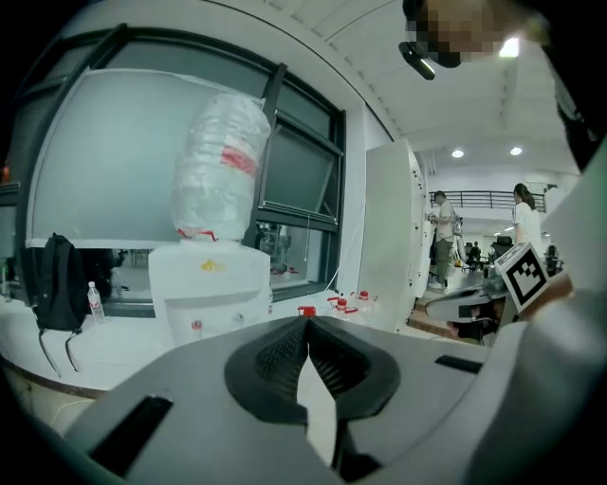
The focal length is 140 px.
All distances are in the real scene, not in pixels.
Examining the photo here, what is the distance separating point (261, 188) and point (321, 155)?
0.868 meters

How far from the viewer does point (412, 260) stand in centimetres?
101.8

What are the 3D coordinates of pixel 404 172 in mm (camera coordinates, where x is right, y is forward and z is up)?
(821, 973, 575)

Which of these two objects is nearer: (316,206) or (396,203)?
(396,203)

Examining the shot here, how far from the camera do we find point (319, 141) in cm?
121.6

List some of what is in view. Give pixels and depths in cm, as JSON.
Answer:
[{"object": "dispenser", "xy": [210, 294], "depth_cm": 29.1}]

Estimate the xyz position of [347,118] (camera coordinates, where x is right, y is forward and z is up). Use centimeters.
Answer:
(52.8, 140.1, 152.4)

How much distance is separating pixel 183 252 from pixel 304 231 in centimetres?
118.9

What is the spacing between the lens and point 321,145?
4.164ft

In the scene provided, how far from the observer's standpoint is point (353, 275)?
1294 mm

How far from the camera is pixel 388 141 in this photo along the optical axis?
5.675 ft

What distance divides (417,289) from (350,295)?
42.97 inches

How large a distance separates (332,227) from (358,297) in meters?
0.710

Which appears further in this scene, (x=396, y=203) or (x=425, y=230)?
(x=425, y=230)

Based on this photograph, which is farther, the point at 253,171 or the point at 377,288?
the point at 377,288

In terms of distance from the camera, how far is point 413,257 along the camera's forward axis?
103.5 cm

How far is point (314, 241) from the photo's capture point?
5.117 ft

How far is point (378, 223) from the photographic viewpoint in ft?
3.768
